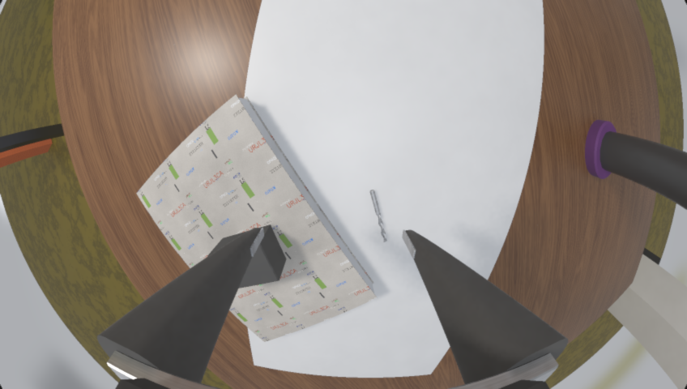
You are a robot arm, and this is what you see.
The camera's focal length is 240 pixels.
* **fingertips → the book near (245, 196) (millimetres):** 112
* **lateral correction for the block near (262, 260):** left
* **side offset from the fingertips to the drill bit near (377, 213) (millimetres; count right as positive):** +43
